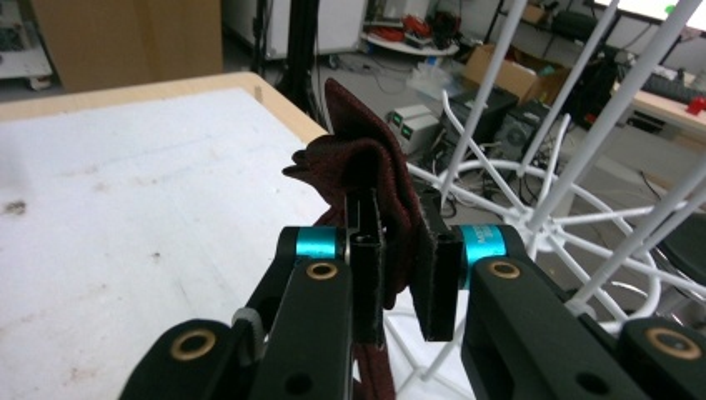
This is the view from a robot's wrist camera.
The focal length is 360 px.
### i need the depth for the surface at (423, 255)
8.7 centimeters

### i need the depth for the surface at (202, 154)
48.6 centimeters

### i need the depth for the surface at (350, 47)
261.1 centimeters

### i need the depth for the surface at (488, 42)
306.2 centimeters

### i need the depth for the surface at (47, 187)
39.4 centimeters

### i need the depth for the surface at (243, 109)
59.5 centimeters

